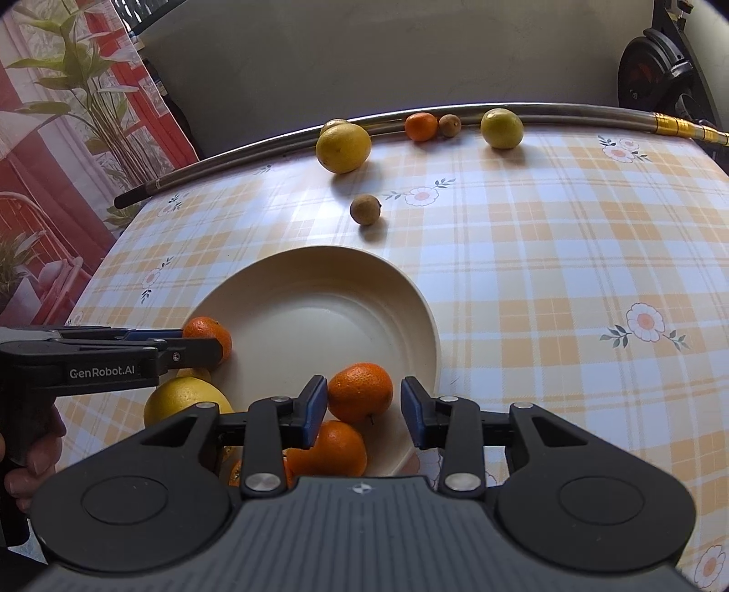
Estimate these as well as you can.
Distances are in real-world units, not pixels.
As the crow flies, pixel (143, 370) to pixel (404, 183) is 0.28 m.
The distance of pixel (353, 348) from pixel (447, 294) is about 0.07 m.
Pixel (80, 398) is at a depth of 0.27 m.
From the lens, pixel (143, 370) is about 0.14 m away.
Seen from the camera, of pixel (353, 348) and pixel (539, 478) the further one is pixel (353, 348).
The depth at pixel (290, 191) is 0.38 m.
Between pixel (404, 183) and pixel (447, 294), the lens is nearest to pixel (447, 294).
